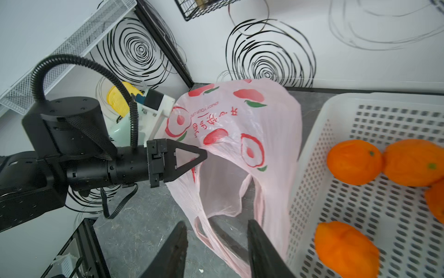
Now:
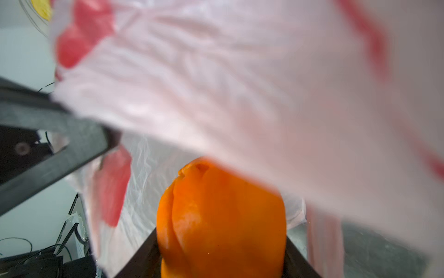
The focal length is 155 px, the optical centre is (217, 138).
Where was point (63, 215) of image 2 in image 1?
[52, 255]
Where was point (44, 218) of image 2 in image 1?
[35, 256]
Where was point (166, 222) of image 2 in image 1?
moved
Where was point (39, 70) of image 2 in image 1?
hidden
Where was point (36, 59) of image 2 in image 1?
hidden
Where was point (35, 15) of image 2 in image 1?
[104, 98]
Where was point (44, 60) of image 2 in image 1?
hidden
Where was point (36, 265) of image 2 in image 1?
out of view
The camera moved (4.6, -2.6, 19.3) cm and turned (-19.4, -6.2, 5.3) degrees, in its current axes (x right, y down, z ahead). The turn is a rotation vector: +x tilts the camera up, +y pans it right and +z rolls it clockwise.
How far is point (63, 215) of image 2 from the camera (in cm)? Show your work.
Match in image 1: (52, 255)
Lens distortion: small, but non-square pixels can throw off triangulation
Estimated depth ≈ 56.9 cm
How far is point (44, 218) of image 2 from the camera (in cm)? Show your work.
Match in image 1: (35, 256)
Lens distortion: small, but non-square pixels can throw off triangulation
Estimated depth ≈ 53.5 cm
